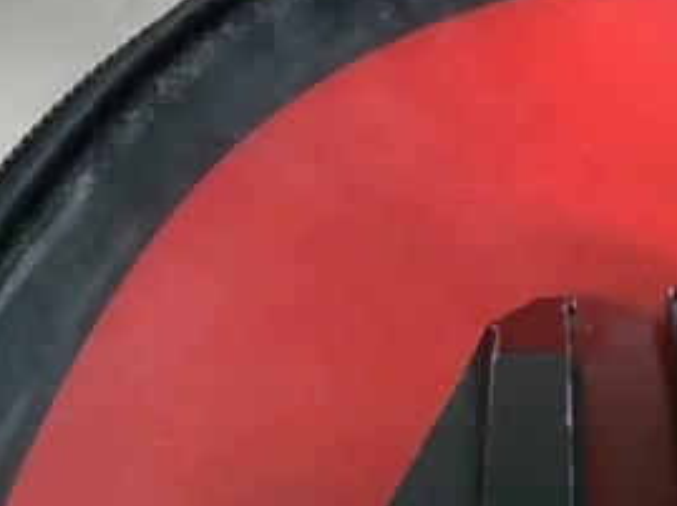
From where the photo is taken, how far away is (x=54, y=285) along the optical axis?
110 millimetres

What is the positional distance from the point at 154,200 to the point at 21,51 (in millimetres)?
38

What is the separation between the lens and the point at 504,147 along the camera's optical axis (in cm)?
11.3

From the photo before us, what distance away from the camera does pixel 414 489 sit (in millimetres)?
71

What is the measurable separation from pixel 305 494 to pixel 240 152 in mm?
40

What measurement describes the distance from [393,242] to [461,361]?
0.016m

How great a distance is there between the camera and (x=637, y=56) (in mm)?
116

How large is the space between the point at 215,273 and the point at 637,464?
0.049 meters

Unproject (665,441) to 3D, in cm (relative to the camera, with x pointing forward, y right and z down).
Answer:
(9.5, 3.2, 1.9)

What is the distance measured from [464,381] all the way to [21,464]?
0.156 ft

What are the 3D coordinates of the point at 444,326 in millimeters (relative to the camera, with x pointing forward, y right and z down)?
(105, 11, 8)

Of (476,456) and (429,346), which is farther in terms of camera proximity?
(429,346)

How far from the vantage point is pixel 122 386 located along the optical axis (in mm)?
106

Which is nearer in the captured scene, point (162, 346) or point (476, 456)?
point (476, 456)

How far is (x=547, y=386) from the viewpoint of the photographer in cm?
7.6

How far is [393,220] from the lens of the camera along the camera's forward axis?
11.1cm

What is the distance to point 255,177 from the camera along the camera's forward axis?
0.378 feet

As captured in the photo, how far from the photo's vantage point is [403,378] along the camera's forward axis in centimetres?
10.3

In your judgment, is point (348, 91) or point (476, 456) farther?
point (348, 91)

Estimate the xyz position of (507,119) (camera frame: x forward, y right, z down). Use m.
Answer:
(0.115, 0.020, -0.016)
